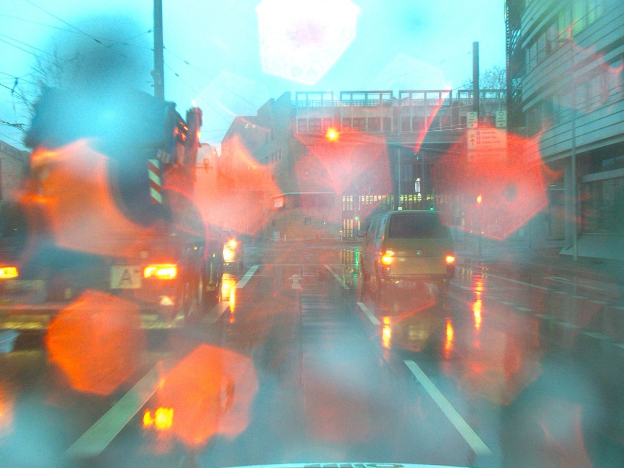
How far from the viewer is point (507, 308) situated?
3511 centimetres

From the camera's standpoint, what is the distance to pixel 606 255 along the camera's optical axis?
24456mm

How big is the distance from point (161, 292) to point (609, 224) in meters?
23.0

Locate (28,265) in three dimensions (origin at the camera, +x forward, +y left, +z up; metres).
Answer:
(8.68, 3.88, -0.40)

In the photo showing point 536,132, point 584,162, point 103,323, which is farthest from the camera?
point 584,162

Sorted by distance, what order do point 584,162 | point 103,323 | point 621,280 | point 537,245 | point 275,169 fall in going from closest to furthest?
point 103,323 < point 275,169 < point 621,280 < point 584,162 < point 537,245

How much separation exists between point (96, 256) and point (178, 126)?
2106mm

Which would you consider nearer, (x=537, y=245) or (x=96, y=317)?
(x=96, y=317)

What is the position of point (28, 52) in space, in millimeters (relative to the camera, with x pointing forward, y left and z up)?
(8593, 3848, 2346)

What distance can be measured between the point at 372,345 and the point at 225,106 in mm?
7183

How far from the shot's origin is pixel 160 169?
8.95m

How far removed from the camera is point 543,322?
113 feet

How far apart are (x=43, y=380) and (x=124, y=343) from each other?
1.10m

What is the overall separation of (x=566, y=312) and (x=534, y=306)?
1634mm

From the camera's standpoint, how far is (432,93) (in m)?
35.5

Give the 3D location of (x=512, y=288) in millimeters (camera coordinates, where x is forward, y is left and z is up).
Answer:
(34969, -11174, -2893)

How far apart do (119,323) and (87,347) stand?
0.68 meters

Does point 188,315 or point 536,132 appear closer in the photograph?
point 188,315

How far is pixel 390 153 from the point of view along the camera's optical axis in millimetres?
36207

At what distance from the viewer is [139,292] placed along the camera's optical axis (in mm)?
8290

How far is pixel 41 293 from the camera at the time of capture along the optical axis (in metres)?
8.22

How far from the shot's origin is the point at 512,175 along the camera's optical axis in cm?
3497

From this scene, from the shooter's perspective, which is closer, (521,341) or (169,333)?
(169,333)
